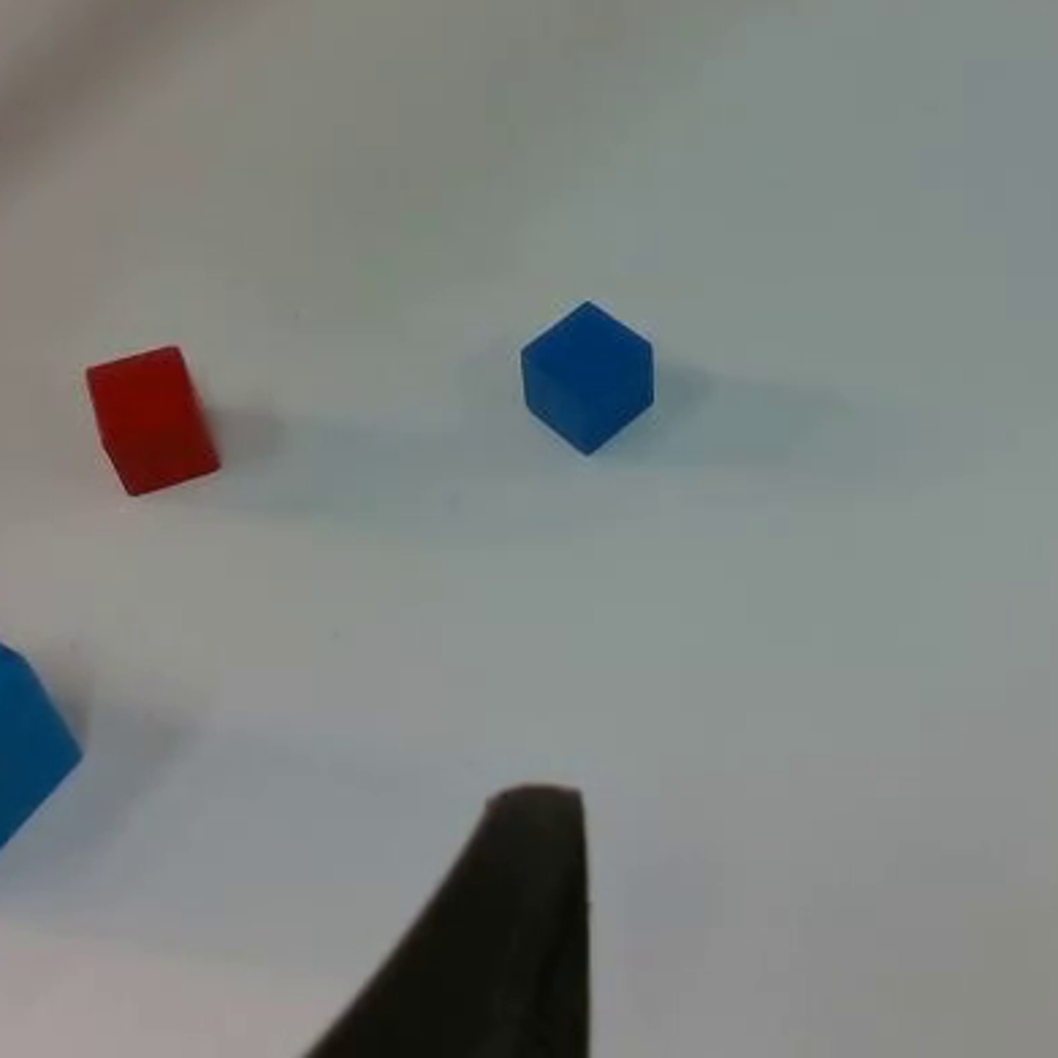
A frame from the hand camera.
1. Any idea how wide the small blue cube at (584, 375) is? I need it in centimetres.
I'd say 4.1 cm.
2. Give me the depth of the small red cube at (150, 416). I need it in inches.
19.0 in or so.
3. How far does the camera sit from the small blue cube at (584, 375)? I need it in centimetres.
Maybe 48.7 cm.
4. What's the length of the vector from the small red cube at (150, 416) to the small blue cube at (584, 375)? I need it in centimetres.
Roughly 12.6 cm in a straight line.
